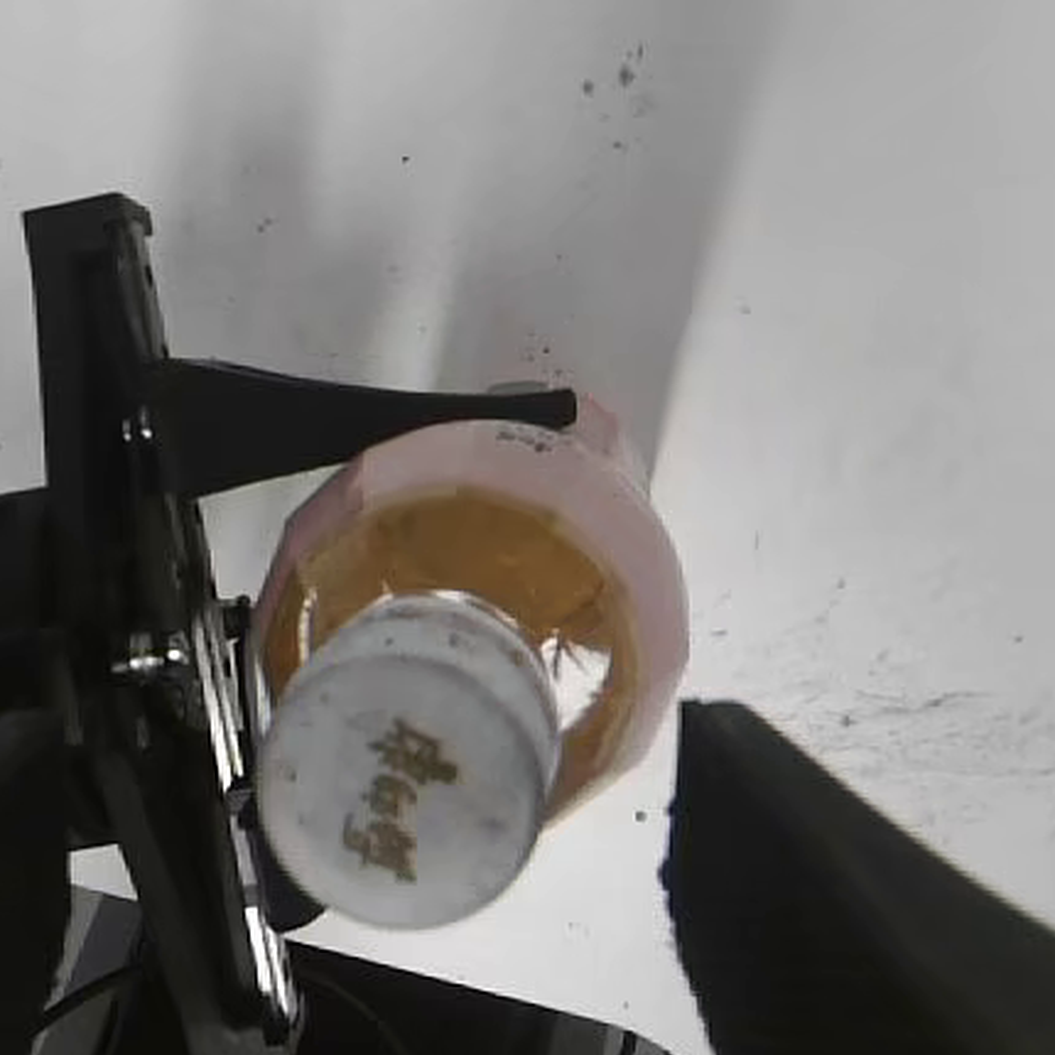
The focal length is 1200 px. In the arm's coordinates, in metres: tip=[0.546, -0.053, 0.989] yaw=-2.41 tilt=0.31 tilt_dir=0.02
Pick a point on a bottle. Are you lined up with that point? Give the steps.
Bottle: at (472, 612)
Spot straight below the gripper: (372, 795)
Gap right in the picture ≈ 0.008 m
Gap up in the picture ≈ 0.016 m
Picture right, in the arm's axes = (cos(yaw), sin(yaw)) = (cos(-2.41), sin(-2.41)) = (-0.744, -0.668)
Picture up, in the arm's axes = (-sin(yaw), cos(yaw)) = (0.668, -0.744)
Move = gap right · picture right + gap up · picture up = 0.008 · (-0.744, -0.668) + 0.016 · (0.668, -0.744) = (0.005, -0.017) m
Goal = tip + move = (0.546, -0.053) + (0.005, -0.017) = (0.551, -0.070) m
Distance to move = √(0.005² + (-0.017)²) = 0.018 m
Lined up (within 0.02 m)? 0.018 < 0.02, so yes
